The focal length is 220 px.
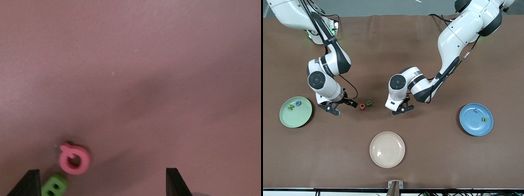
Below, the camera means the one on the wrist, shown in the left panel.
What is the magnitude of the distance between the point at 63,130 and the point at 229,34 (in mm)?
198

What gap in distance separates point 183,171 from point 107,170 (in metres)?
0.087

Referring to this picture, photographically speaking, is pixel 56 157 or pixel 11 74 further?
pixel 56 157

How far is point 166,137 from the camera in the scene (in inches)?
9.46

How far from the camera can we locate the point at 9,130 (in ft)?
0.770

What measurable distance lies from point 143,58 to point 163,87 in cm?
3.6

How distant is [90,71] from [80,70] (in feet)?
0.034

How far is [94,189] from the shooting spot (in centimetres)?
25.4

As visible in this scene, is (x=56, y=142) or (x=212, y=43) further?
(x=56, y=142)

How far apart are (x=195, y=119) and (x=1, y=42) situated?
21.9 cm

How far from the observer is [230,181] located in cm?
25.4

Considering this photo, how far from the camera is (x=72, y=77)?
22.2cm

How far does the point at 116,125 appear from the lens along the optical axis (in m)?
0.236

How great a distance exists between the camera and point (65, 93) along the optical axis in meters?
0.226

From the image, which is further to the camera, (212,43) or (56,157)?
(56,157)

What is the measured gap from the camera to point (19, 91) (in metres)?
0.224

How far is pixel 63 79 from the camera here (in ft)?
0.730

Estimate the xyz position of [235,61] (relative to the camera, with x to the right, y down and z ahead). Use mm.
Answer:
(105, -37, 222)

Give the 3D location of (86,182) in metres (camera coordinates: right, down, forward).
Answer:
(-0.052, 0.099, 0.252)

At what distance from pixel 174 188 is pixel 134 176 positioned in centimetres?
13.2

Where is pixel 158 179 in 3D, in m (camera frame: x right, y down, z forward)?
(0.032, 0.095, 0.252)
